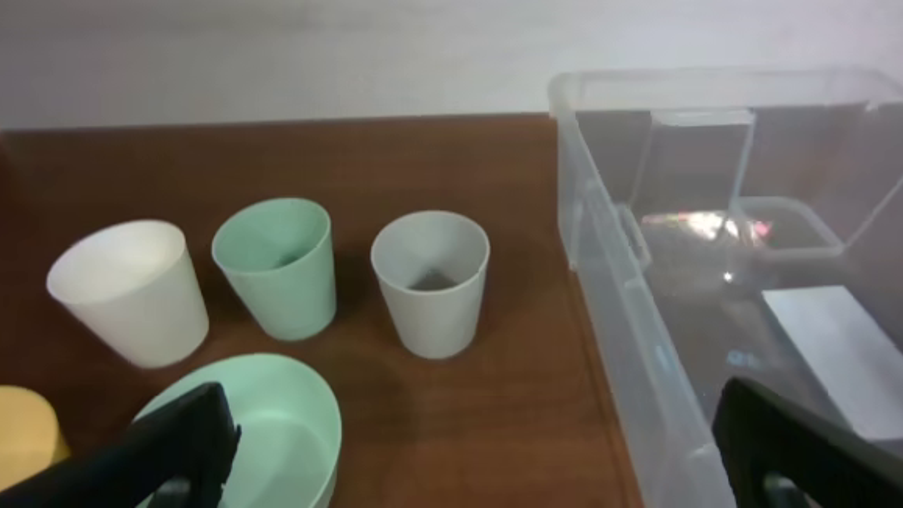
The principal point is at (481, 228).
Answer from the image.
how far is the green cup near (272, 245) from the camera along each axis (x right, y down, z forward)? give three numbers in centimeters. (-15.8, 1.3, 38.3)
